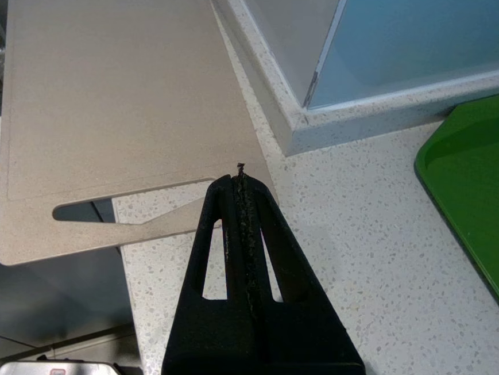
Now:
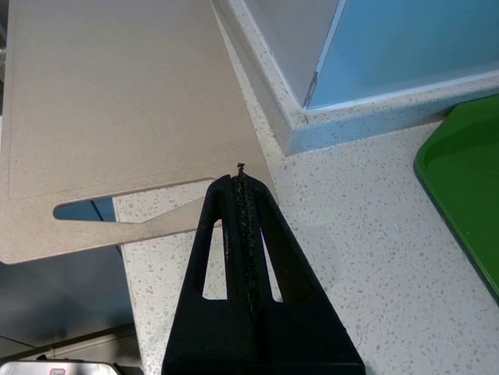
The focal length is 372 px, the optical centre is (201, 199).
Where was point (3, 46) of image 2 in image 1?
[2, 46]
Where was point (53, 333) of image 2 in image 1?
[53, 333]
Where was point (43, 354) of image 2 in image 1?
[44, 354]
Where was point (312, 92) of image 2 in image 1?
[312, 93]
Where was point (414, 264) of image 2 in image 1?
[414, 265]
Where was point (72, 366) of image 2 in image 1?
[72, 366]
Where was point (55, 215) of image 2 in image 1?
[54, 216]
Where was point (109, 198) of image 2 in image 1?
[108, 199]
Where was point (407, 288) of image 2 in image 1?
[408, 289]
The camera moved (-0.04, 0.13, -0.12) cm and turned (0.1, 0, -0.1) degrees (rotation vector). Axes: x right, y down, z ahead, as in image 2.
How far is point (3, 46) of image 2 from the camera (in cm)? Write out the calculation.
In image 1: (2, 46)
Lens distortion: small
Corrected for the turn = (2, 46) rotated by (-0.1, 0, 0.1) degrees = (2, 46)
Parallax in x = 2 - 3 = -1 px, too small to triangulate
Depth by eye ≈ 72.8 cm
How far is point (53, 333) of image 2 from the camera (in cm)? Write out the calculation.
In image 1: (53, 333)
Lens distortion: small
Corrected for the turn = (53, 333) rotated by (-0.1, 0, 0.1) degrees = (53, 333)
Parallax in x = 53 - 53 = 0 px, too small to triangulate
Depth by eye ≈ 87.5 cm
